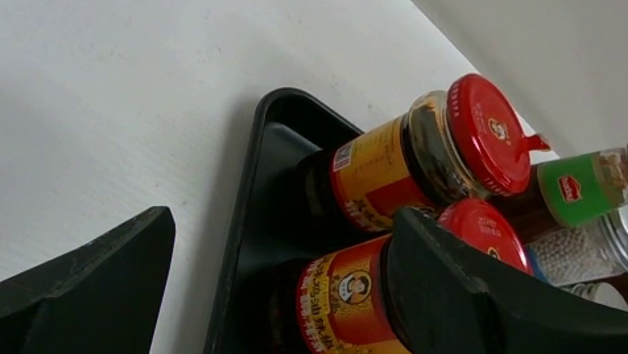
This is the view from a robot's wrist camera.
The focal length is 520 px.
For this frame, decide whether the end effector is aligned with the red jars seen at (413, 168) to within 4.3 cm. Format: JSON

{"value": false}

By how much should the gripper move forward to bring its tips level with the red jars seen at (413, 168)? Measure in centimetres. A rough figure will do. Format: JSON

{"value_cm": 8}

